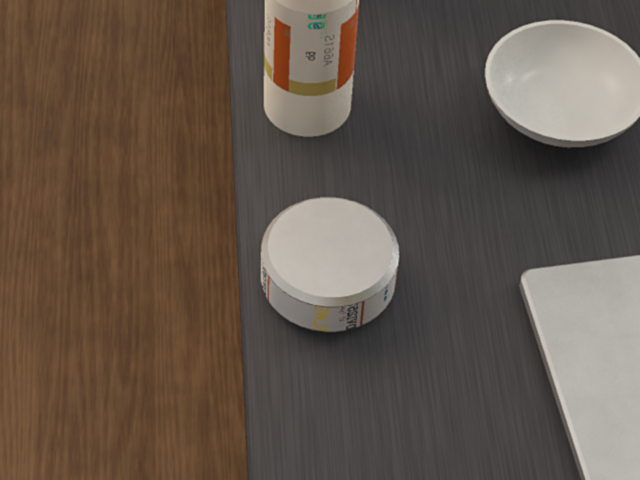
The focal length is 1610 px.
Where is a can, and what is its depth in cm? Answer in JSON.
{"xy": [329, 264], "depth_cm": 98.4}
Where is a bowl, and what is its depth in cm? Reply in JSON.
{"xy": [565, 83], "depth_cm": 112.8}
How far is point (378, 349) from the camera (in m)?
0.989
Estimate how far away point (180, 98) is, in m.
2.168
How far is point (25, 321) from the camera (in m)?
1.936
